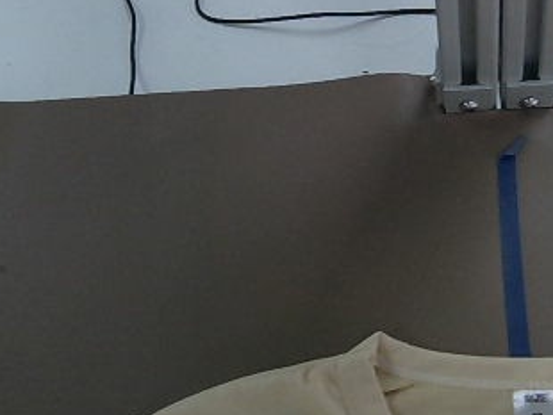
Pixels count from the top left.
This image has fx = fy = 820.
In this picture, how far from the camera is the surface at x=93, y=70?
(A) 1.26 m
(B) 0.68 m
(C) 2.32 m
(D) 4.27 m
(B) 0.68 m
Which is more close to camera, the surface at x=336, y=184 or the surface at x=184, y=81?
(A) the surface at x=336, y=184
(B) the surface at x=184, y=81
(A) the surface at x=336, y=184
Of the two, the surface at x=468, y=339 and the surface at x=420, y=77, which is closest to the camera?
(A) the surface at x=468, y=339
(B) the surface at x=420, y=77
(A) the surface at x=468, y=339
